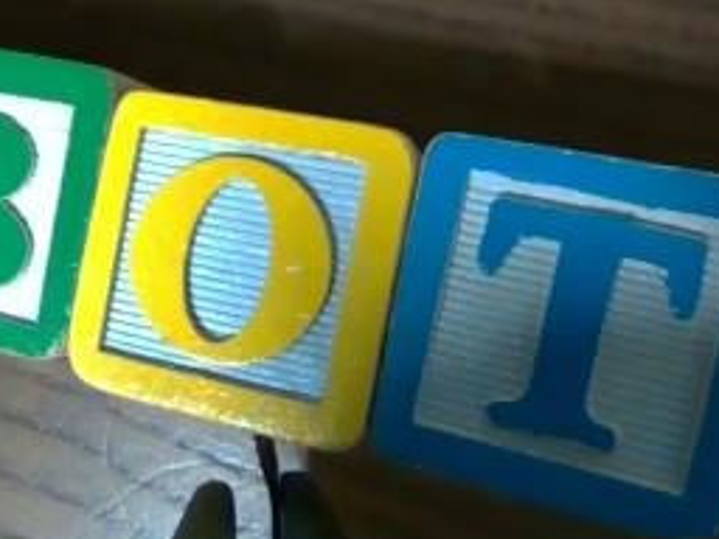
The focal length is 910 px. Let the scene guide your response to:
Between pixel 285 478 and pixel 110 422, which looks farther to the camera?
pixel 110 422

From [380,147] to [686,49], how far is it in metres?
0.045

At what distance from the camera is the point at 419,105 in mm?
114

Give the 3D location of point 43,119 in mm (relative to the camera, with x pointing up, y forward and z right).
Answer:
(15, 89, -32)

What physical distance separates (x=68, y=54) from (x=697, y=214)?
0.083 m

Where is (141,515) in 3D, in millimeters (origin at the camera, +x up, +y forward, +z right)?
(-33, 121, -29)

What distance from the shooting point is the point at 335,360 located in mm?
85

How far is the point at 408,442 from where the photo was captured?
84 millimetres

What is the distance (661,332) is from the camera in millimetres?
80

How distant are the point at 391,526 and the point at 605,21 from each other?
66mm

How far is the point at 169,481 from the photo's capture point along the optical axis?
12.0 centimetres

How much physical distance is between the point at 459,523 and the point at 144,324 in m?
0.049

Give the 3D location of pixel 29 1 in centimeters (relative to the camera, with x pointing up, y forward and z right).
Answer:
(3.8, 12.2, -4.6)

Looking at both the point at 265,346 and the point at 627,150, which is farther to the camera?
the point at 627,150

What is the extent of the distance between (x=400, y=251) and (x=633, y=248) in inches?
0.78

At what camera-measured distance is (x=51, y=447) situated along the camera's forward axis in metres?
0.122

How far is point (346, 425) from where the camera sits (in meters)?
0.085

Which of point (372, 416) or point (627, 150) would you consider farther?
point (627, 150)

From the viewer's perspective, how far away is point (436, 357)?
0.274 feet

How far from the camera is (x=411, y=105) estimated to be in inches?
4.48
